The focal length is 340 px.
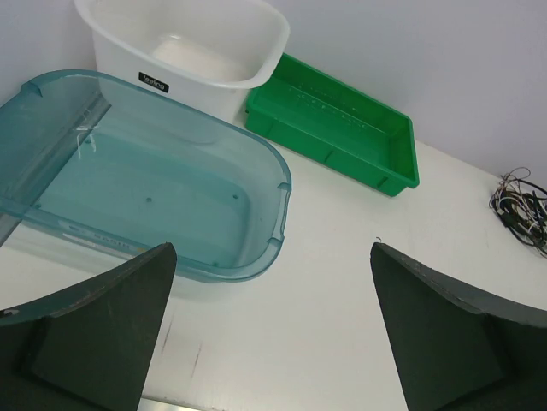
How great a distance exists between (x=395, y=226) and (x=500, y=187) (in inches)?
16.77

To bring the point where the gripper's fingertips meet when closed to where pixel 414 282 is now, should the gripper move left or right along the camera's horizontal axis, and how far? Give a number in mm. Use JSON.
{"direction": "right", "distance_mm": 45}

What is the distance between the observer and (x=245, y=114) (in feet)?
2.188

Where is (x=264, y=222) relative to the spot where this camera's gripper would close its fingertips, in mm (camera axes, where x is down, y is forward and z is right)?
(-1, 342, -14)

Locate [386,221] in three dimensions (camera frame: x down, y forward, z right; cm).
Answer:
(2.0, 65.2, 21.6)

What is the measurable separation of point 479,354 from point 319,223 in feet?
1.685

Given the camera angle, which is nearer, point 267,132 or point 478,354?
point 478,354

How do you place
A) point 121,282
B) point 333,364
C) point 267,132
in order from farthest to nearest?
point 267,132, point 333,364, point 121,282

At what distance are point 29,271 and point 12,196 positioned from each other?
0.311ft

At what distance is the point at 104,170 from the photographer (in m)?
0.485

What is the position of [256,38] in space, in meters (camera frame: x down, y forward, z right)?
(-0.360, 0.696, -0.039)

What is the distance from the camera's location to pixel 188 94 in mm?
484

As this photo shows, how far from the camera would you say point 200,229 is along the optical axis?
1.604 feet

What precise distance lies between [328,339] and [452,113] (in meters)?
0.660

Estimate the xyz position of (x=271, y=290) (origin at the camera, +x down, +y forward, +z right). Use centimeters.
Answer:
(11.3, 47.7, -0.6)

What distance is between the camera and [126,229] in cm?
44.6

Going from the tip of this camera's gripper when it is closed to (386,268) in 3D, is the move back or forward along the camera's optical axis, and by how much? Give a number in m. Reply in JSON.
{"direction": "back", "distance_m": 0.020}

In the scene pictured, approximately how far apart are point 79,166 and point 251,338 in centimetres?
33.9

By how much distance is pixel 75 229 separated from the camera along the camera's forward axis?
339 mm

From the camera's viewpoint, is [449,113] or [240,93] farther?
[449,113]

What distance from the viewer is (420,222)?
0.690 meters

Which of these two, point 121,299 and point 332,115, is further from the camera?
point 332,115

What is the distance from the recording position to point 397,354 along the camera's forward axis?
118 mm

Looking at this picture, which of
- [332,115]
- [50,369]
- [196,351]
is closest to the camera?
[50,369]

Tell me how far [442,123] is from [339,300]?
0.592 metres

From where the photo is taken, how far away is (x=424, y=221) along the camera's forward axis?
2.287 ft

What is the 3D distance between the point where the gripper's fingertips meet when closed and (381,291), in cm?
4.9
